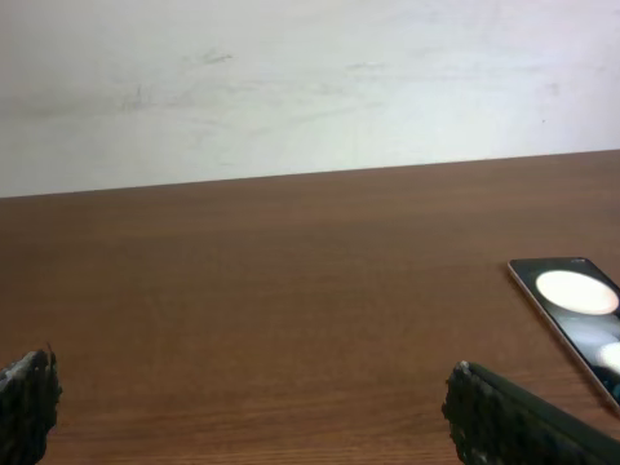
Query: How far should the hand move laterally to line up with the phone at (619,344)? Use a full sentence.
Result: The arm's lateral step to align the jaws with the phone at (619,344) is 25.7 cm right.
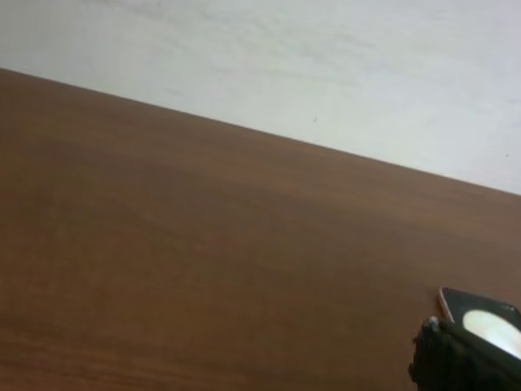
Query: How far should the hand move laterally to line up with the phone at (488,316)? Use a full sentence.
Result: The arm's lateral step to align the jaws with the phone at (488,316) is 23.6 cm right.
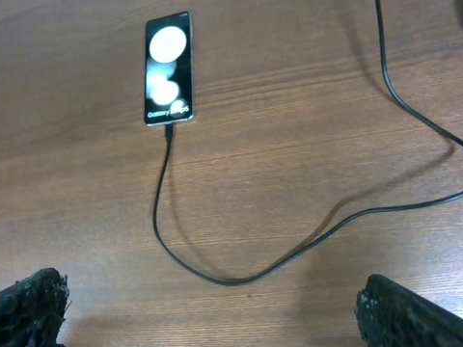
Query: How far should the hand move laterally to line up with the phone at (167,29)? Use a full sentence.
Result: The arm's lateral step to align the jaws with the phone at (167,29) is 7.2 cm left.
